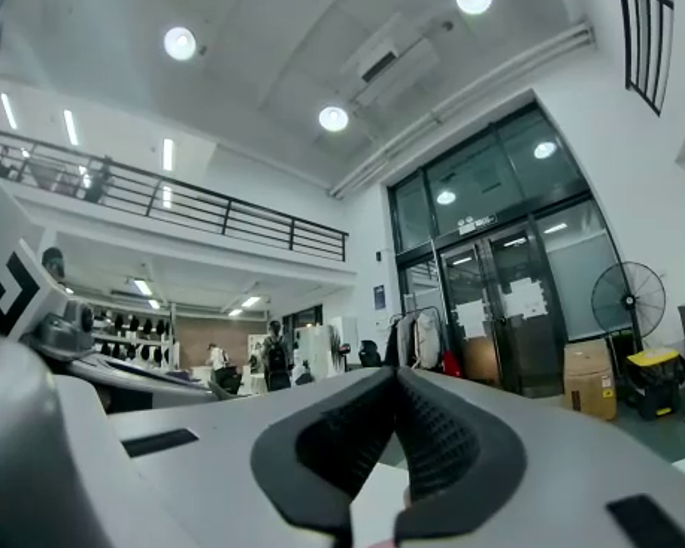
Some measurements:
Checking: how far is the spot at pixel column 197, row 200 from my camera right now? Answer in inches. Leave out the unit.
164.9
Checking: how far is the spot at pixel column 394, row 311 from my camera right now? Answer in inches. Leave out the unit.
177.9
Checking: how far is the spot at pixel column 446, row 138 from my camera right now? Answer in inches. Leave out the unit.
151.4
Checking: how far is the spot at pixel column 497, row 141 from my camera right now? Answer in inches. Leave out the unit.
127.1
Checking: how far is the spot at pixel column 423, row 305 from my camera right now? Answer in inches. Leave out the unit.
167.5
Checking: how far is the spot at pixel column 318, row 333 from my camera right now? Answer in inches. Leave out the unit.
221.7
